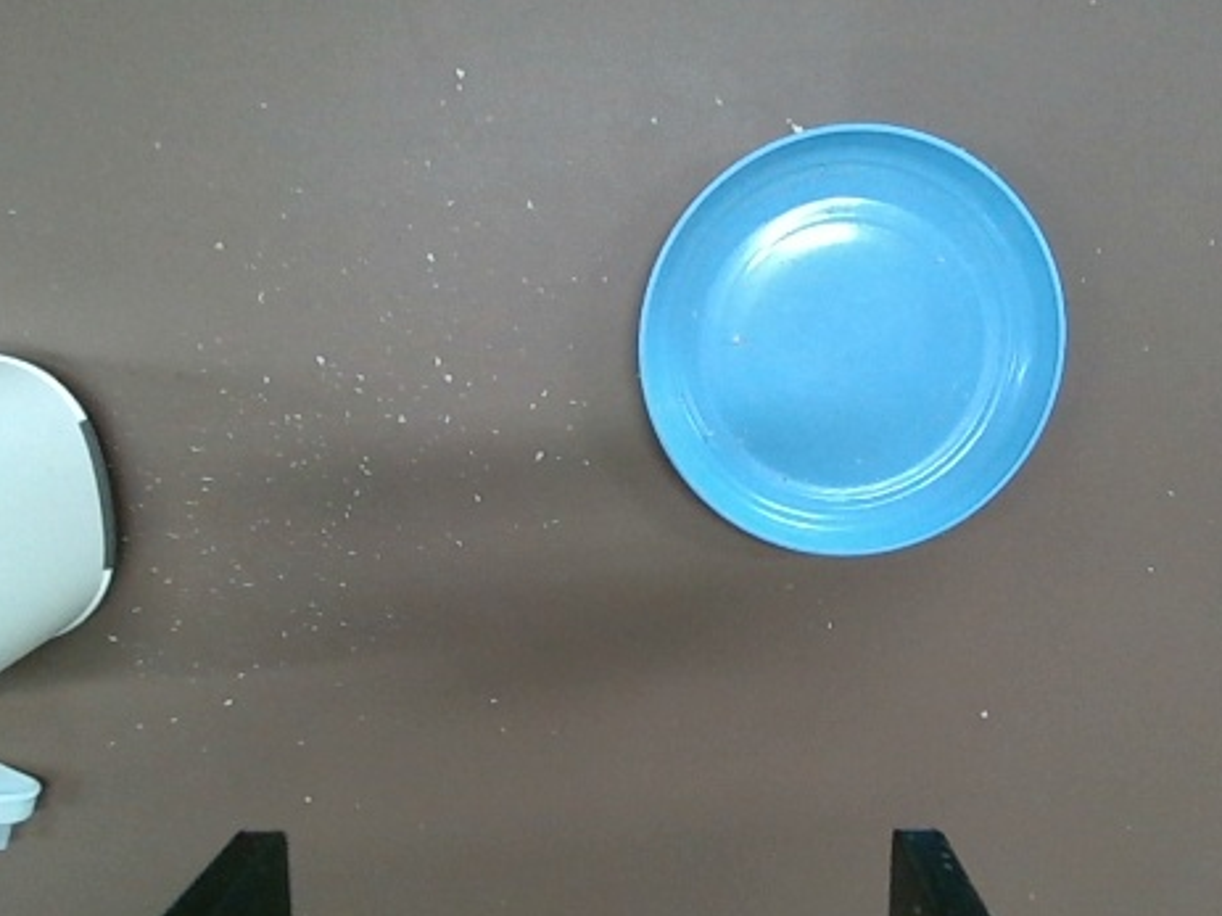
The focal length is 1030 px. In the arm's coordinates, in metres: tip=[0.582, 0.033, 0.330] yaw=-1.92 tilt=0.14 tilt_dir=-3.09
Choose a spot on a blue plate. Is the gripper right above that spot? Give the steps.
Blue plate: pixel (851, 336)
Where the gripper would land: (596, 443)
Gap right in the picture ~ 0.123 m
Gap up in the picture ~ 0.049 m
Picture right, in the arm's axes = (cos(yaw), sin(yaw)) = (cos(-1.92), sin(-1.92)) = (-0.342, -0.940)
Picture up, in the arm's axes = (-sin(yaw), cos(yaw)) = (0.940, -0.342)
Move = gap right * picture right + gap up * picture up = 0.123 * (-0.342, -0.940) + 0.049 * (0.940, -0.342) = (0.004, -0.132) m
Goal = tip + move = (0.582, 0.033) + (0.004, -0.132) = (0.586, -0.099) m
Length of the move = sqrt(0.004**2 + (-0.132)**2) = 0.132 m
Lined up (within 0.02 m)? 0.132 >= 0.02, so no
